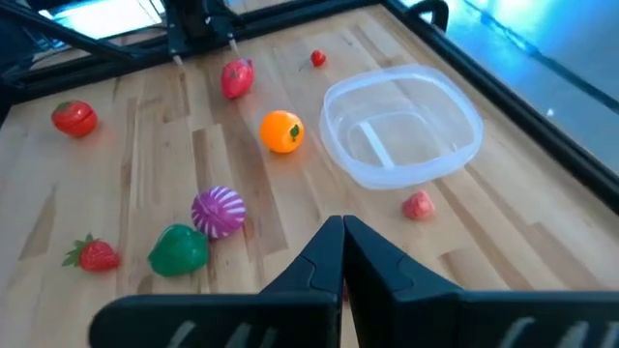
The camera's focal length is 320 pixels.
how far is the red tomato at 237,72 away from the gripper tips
Looks like 42.3 centimeters.
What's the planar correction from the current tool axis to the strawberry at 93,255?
You'd move 24.3 centimeters left and 13.5 centimeters down.
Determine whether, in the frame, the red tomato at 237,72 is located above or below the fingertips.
In the frame, the red tomato at 237,72 is above the fingertips.
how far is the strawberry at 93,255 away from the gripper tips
Looks like 33.1 centimeters.
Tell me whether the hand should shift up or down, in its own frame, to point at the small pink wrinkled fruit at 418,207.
The gripper should go down.
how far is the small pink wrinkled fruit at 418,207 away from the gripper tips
Looks like 23.7 centimeters.
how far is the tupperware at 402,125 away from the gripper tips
Looks like 34.1 centimeters.
